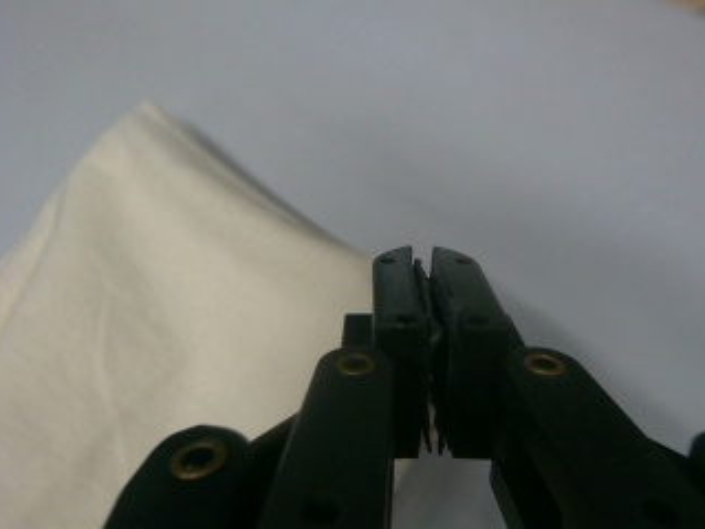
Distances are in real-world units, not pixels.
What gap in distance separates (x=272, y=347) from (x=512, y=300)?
0.069 meters

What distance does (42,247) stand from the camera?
0.520 ft

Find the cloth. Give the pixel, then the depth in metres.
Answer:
(128,364), 0.138 metres

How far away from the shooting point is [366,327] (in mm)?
92

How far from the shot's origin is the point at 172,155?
17.0 centimetres

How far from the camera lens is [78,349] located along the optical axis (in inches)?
5.58

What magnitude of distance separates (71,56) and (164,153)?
0.236ft

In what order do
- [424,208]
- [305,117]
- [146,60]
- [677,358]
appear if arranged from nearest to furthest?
1. [677,358]
2. [424,208]
3. [305,117]
4. [146,60]

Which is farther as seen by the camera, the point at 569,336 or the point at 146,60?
the point at 146,60

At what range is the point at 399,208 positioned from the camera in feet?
0.495

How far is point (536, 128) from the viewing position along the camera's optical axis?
15.9 centimetres

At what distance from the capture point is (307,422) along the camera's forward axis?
0.062 m

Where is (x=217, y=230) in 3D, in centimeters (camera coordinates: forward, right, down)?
(15.4, -4.3, -1.1)

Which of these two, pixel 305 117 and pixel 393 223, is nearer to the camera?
pixel 393 223

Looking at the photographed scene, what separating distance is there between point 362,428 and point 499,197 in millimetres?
108

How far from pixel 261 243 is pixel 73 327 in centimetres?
6.0

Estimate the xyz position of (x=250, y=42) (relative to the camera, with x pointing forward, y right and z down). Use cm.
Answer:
(19.2, -4.0, -8.8)

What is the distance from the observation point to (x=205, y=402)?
13.1 centimetres
